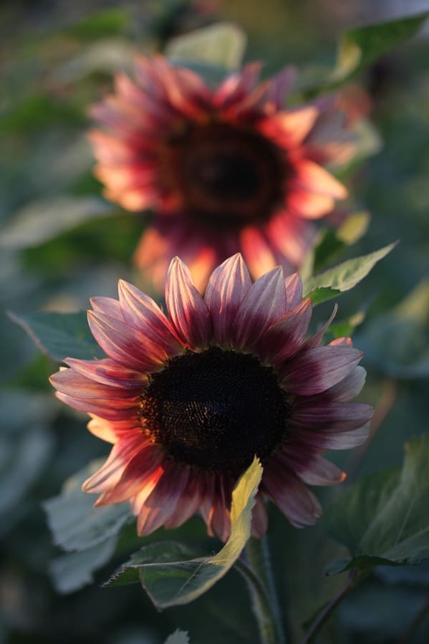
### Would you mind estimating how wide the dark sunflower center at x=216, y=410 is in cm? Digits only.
6.3

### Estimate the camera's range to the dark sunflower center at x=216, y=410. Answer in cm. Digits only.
51.2

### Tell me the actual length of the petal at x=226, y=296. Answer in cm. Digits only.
3.8

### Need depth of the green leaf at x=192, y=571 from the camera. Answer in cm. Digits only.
46.6

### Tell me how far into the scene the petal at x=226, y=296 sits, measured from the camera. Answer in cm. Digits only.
49.8

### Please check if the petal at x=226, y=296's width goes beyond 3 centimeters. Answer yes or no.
no

